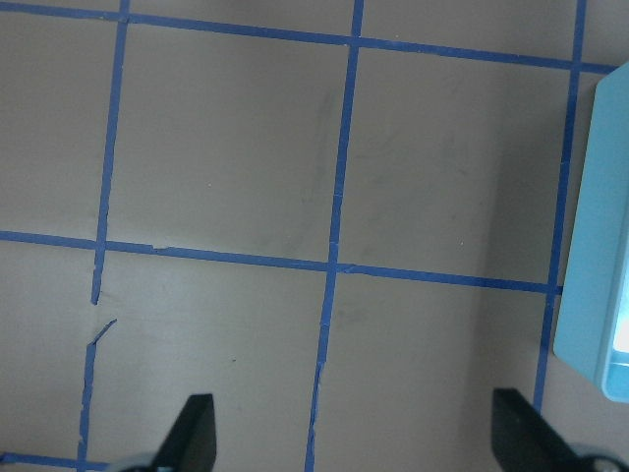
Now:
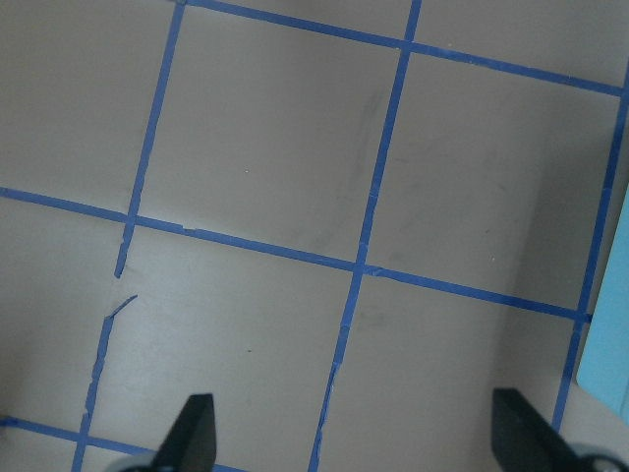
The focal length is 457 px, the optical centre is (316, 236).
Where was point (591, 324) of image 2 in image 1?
[562, 296]
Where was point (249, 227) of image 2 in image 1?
[219, 240]
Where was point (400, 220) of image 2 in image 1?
[367, 216]
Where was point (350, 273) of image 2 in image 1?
[324, 273]
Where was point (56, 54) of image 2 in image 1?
[4, 88]
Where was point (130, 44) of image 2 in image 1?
[77, 70]
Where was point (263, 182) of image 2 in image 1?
[228, 193]
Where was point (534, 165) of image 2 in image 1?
[492, 147]
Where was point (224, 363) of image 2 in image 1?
[211, 375]
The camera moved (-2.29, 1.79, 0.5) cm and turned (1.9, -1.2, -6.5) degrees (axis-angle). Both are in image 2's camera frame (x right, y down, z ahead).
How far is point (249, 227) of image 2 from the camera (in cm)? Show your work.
Match in image 1: (219, 240)
Lens distortion: small
Without the rotation = (219, 240) rotated by (-1.9, 1.2, 6.5) degrees = (228, 245)
Disparity in x = 228 − 249 = -21 px
Pixels from centre = 228 − 316 = -88 px
Depth = (focal length × move right − pixels from centre × move ahead) ÷ disparity = (457 × (-2.29) − (-88) × 0.5) ÷ (-21) = (-1046.53 − (-44)) ÷ (-21) = -1002.53 ÷ (-21) = 47.7 cm
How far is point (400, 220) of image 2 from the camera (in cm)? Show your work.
Match in image 1: (367, 216)
Lens distortion: small
Without the rotation = (367, 216) rotated by (-1.9, 1.2, 6.5) degrees = (378, 238)
Disparity in x = 378 − 400 = -22 px
Pixels from centre = 378 − 316 = 62 px
Depth = (focal length × move right − pixels from centre × move ahead) ÷ disparity = (457 × (-2.29) − 62 × 0.5) ÷ (-22) = (-1046.53 − 31) ÷ (-22) = -1077.53 ÷ (-22) = 49.0 cm
